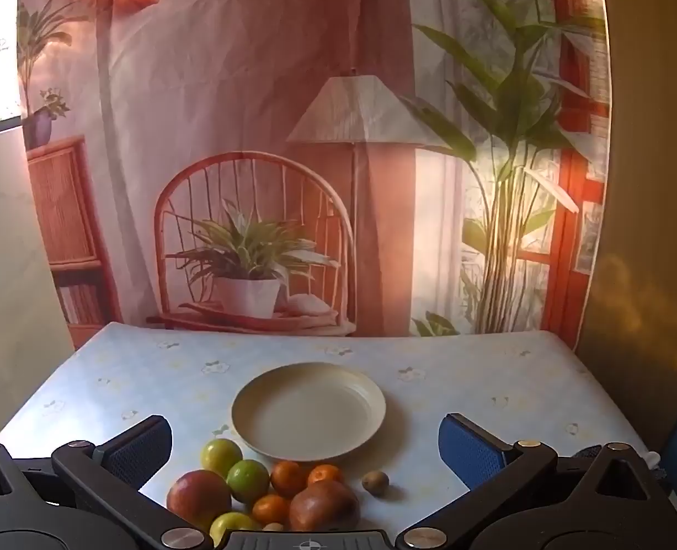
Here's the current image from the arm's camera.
Along the camera's viewing axis, point x=59, y=543 is 1.7 in out.
In this image, the depth of point x=154, y=15 is roughly 24.0 in.
Comparing point x=473, y=64 with point x=605, y=358, the object at greater depth is point x=605, y=358.
The real-world distance between point x=473, y=64 and point x=59, y=543 is approximately 30.0 in.
Comparing how far point x=256, y=151 and point x=116, y=522 are from the camera, the nearer is point x=116, y=522.
Measured in 3D, the distance from point x=256, y=151 to point x=605, y=358 is 32.2 in.
The picture puts point x=73, y=247 at a depth of 31.4 in.
